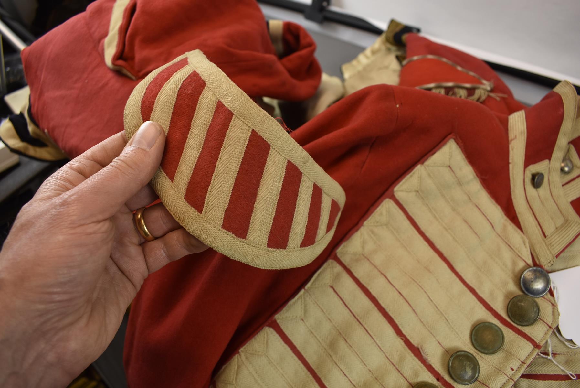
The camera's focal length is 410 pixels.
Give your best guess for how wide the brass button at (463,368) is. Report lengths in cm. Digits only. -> 2.3
